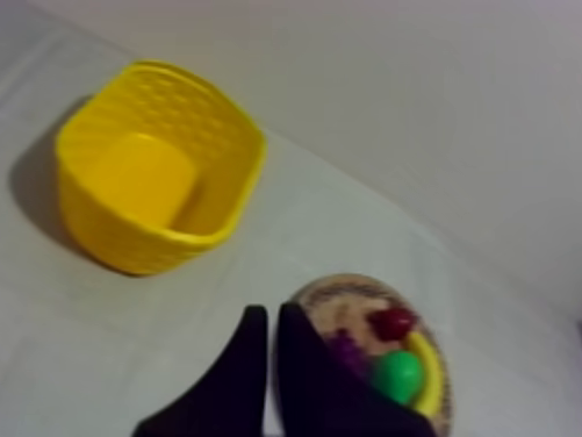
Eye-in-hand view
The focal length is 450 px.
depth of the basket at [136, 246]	39 cm.
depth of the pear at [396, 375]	54 cm.
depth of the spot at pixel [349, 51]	63 cm.
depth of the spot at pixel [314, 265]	63 cm.
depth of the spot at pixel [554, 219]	85 cm.
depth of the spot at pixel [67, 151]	36 cm.
